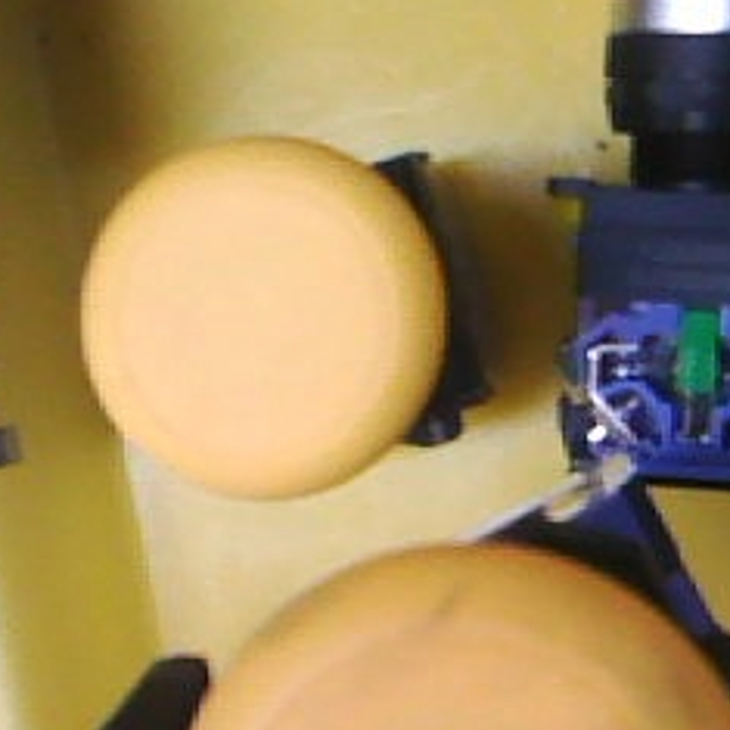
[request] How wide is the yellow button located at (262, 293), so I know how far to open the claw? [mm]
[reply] 38 millimeters.
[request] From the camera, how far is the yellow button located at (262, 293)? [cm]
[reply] 16 centimeters.
